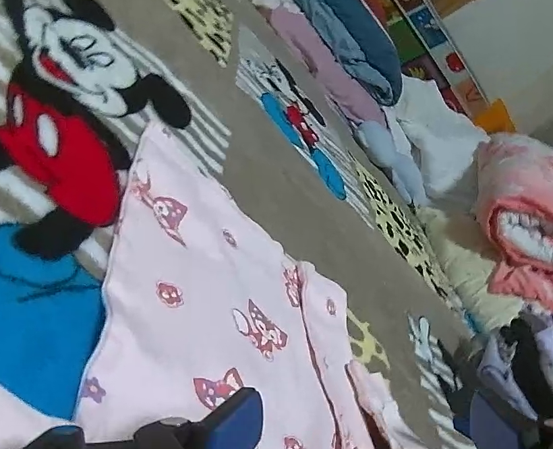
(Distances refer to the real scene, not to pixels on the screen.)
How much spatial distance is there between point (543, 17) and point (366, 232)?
148.8 centimetres

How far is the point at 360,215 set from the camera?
685mm

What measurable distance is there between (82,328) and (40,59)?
17.4 cm

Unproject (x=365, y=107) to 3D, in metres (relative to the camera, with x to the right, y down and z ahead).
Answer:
(0.214, -0.294, 1.219)

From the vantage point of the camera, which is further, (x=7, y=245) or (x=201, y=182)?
(x=201, y=182)

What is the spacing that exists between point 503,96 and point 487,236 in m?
1.011

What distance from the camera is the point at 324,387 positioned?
31.8 centimetres

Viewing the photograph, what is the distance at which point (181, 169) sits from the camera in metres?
0.331

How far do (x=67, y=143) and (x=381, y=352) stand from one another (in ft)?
1.082

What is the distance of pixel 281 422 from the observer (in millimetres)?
252

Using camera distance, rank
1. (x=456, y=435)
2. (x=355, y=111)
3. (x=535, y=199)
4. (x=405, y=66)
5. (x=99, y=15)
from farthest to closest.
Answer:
(x=405, y=66) → (x=355, y=111) → (x=535, y=199) → (x=456, y=435) → (x=99, y=15)

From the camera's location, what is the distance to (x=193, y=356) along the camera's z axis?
0.759 feet

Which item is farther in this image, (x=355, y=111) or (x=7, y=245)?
(x=355, y=111)

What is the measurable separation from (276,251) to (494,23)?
5.349ft

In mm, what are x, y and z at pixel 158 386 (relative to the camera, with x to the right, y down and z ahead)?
(-51, 66, 199)

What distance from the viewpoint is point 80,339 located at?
0.182 m

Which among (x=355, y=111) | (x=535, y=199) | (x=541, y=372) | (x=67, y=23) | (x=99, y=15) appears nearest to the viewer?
(x=67, y=23)

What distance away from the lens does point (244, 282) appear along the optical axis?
12.46 inches

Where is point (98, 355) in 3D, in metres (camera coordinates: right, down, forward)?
(-0.071, 0.049, 0.184)

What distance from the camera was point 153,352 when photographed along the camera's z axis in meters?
0.210

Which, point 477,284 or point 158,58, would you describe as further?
point 477,284

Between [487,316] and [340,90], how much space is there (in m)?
0.636

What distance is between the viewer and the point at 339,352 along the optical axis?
0.371 meters
